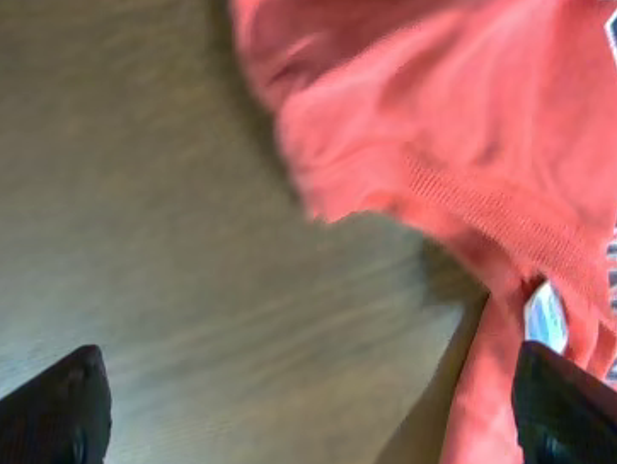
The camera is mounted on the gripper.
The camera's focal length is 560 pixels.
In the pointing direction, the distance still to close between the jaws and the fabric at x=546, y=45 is 12.1 cm.
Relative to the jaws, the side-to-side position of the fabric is 8.1 cm to the right.
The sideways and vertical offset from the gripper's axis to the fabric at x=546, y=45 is 8.1 cm to the right and 2.9 cm up.
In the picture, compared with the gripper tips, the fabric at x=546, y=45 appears higher.
